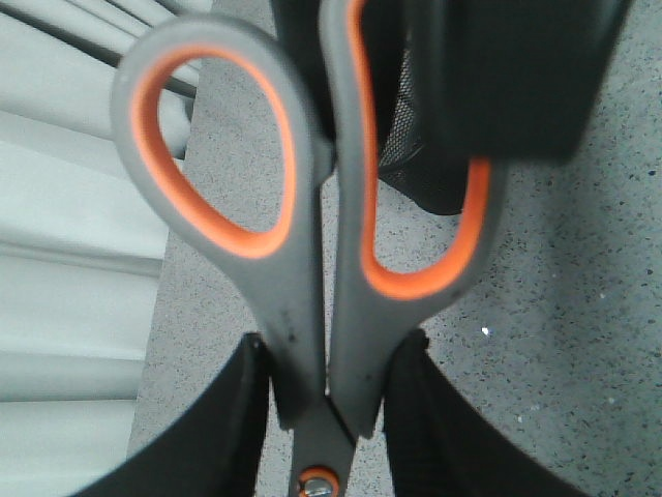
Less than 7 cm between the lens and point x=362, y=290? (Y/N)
N.
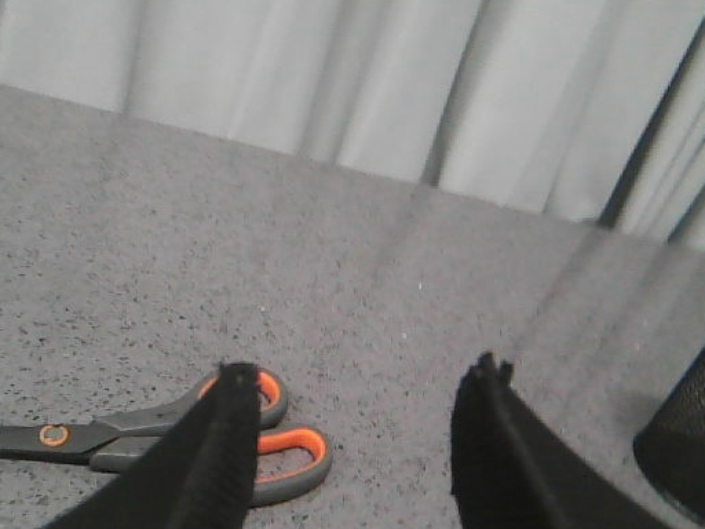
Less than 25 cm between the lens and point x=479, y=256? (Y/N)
N.
